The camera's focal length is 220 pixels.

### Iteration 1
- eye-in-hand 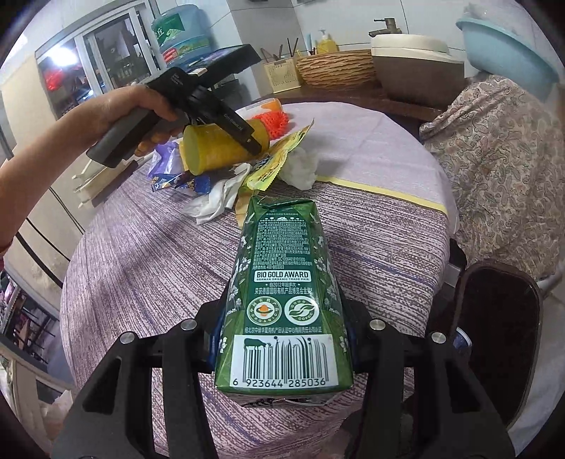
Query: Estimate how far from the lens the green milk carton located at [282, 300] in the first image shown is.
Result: about 81 mm

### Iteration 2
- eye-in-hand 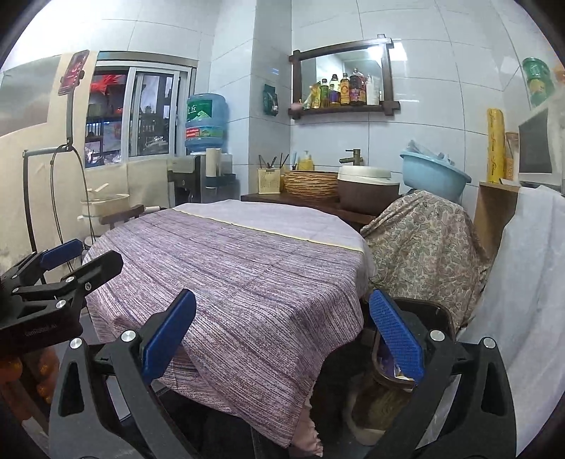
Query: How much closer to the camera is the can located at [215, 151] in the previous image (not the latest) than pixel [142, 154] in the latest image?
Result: 990 mm
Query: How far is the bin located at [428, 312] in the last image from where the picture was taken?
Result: about 480 mm
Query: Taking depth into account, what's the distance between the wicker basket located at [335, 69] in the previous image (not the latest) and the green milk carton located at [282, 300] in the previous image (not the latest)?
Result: about 709 mm
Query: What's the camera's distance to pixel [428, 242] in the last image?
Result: about 658 mm
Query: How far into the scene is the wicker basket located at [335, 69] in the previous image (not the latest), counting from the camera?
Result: about 532 mm
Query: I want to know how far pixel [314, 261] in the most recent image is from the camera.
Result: about 419 mm
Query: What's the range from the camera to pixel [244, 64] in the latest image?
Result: about 1100 mm
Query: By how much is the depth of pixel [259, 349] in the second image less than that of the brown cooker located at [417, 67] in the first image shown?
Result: 73 mm
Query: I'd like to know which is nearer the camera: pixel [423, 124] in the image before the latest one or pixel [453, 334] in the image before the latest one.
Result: pixel [453, 334] in the image before the latest one
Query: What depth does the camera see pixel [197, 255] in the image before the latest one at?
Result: about 226 mm
